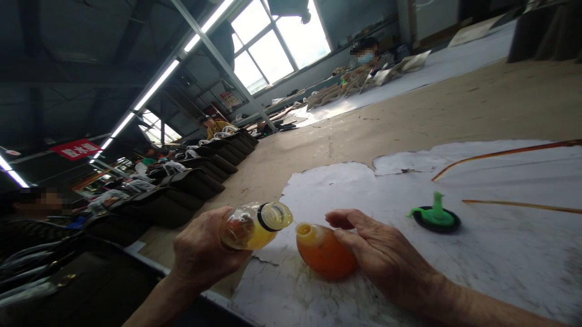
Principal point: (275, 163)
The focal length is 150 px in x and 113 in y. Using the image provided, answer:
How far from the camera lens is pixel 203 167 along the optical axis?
0.651 metres

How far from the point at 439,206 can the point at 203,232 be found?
0.888 ft

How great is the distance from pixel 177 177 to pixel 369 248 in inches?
23.54

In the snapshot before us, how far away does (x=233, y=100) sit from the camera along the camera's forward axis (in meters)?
5.390

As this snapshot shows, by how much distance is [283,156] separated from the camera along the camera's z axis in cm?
63.5

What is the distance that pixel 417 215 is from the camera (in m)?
0.194

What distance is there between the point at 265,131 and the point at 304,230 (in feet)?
3.360

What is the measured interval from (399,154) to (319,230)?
0.987 feet

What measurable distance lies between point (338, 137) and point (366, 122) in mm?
126

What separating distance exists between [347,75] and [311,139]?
1.500 meters

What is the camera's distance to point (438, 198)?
15.5 centimetres

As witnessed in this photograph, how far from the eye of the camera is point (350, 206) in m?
0.265

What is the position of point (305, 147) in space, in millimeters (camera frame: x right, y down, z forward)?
(128, -92, 614)

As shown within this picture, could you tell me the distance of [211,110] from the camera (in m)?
6.051

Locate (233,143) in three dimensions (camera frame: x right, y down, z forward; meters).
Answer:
(-0.231, -0.148, 0.806)

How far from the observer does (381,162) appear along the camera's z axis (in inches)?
13.00

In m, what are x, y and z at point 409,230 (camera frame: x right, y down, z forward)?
(0.177, 0.118, 0.192)

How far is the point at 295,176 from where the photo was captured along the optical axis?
45.0 centimetres
